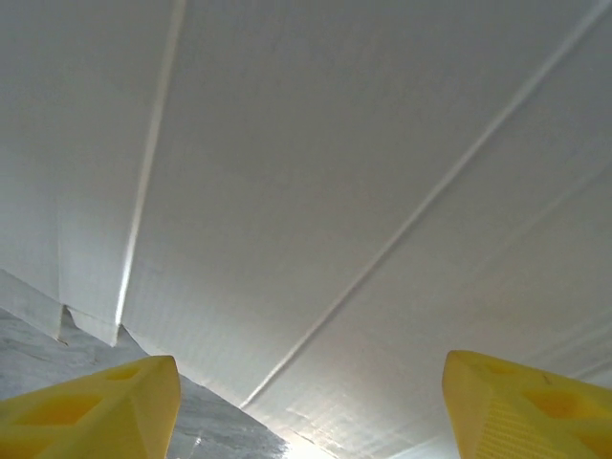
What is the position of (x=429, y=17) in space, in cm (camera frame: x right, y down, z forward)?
(2.3, -4.0, 6.9)

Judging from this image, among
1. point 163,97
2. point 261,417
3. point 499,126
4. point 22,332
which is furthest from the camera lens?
point 22,332

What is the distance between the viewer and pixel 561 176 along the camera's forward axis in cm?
7.8

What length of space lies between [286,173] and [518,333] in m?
0.081

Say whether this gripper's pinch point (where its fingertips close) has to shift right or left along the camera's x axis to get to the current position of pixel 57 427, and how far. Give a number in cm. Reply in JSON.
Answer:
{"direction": "left", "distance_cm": 4.2}

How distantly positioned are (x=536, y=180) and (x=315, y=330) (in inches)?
3.40

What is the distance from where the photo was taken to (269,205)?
10.8 cm

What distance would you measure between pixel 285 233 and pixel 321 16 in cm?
5.9

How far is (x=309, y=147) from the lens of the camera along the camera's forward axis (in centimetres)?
9.3

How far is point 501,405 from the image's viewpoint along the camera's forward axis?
0.221ft

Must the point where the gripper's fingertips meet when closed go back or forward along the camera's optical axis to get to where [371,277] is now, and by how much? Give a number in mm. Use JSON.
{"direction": "forward", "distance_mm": 19}

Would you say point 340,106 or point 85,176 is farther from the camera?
point 85,176

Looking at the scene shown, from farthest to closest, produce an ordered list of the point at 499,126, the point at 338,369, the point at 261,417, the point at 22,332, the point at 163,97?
the point at 22,332, the point at 261,417, the point at 338,369, the point at 163,97, the point at 499,126

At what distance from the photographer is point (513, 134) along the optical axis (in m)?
0.077

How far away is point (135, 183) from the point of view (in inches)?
4.72

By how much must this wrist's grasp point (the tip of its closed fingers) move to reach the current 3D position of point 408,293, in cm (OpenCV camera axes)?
(2.9, -1.7, 1.8)

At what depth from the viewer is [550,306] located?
0.098 metres

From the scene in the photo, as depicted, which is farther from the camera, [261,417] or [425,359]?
[261,417]

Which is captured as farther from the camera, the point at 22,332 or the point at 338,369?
the point at 22,332

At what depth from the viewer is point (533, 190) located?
0.269ft

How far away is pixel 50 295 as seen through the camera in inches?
7.37

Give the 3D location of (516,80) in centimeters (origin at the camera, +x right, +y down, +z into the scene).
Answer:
(4.0, -2.9, 7.1)

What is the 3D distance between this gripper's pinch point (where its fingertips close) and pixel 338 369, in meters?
0.056

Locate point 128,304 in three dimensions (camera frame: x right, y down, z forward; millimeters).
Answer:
(-80, 34, 167)

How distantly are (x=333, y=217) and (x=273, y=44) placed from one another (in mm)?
46

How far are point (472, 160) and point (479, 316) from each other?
49 mm

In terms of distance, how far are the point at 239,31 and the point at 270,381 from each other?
0.140m
